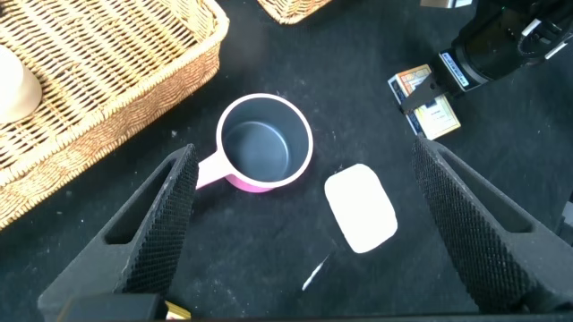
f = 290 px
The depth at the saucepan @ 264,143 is 30.5 centimetres.
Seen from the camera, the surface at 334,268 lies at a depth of 29.5 centimetres.
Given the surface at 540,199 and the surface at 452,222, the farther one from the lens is the surface at 540,199.
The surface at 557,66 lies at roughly 50.6 centimetres from the camera.
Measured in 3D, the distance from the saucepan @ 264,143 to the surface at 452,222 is 22.8 centimetres.
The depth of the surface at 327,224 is 30.5 centimetres.
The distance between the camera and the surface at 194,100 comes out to 29.9 centimetres.
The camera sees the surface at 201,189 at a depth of 28.0 centimetres.
